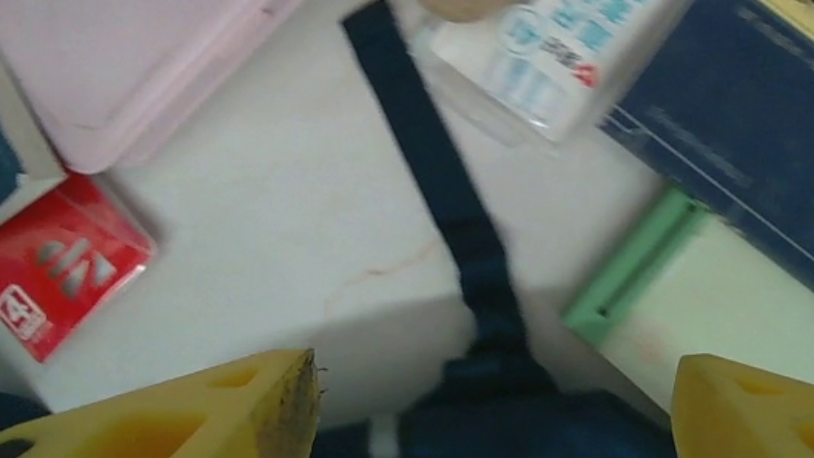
Suppose the book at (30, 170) gets flicked horizontally so it crosses the whole picture before leaving. Does it go left or right?
Answer: right
Would cropping away the right half of the photo leave the book in it?
Answer: yes
